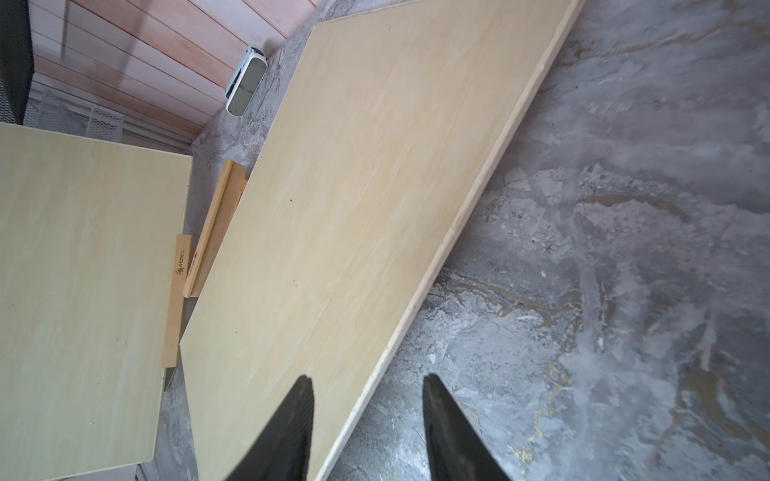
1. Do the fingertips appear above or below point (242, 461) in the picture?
above
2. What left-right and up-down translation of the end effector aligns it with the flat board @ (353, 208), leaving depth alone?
left: 1.3cm, up: 1.7cm
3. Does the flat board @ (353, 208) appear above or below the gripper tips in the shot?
above
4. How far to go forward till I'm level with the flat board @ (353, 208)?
about 12.5cm
